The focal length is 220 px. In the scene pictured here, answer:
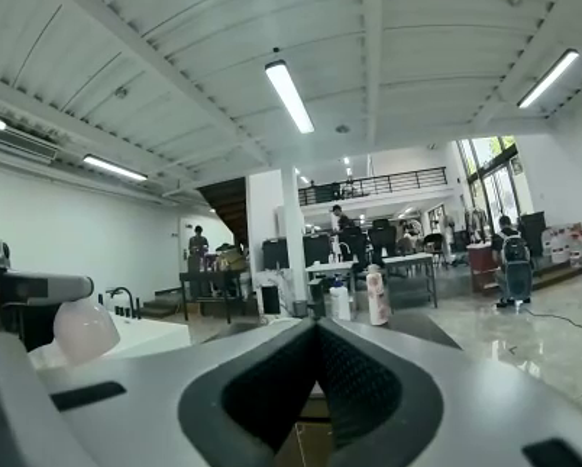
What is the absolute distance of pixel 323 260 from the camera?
12.755 feet

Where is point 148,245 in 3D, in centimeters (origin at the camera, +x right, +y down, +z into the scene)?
(-354.8, 35.1, 506.4)

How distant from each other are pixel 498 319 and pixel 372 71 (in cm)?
316.8

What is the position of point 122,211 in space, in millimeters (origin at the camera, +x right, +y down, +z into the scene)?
(-3925, -444, 4498)

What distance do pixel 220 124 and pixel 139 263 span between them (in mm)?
4042

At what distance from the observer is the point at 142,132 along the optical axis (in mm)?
2895

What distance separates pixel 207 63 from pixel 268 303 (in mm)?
3271

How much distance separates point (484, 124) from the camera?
101.52 inches

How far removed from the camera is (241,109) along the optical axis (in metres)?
2.685

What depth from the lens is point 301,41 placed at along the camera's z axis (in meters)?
1.635

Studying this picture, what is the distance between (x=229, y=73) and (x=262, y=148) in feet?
6.208

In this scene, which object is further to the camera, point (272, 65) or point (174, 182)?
point (174, 182)

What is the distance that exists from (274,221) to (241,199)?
94.2 cm

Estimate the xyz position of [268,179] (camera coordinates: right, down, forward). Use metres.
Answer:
(-0.559, -1.313, 5.221)

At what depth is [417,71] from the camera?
1.927 meters

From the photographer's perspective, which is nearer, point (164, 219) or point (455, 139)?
point (455, 139)

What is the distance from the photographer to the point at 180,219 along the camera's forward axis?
217.46 inches

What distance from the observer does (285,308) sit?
3339mm

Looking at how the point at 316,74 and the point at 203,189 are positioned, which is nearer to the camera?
the point at 316,74

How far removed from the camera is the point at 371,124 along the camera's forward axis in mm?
2884

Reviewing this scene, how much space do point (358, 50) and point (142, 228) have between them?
223.13 inches

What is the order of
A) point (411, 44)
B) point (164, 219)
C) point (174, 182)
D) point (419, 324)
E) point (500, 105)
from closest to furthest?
point (419, 324), point (411, 44), point (500, 105), point (174, 182), point (164, 219)

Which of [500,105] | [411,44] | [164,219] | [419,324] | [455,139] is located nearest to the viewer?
[419,324]
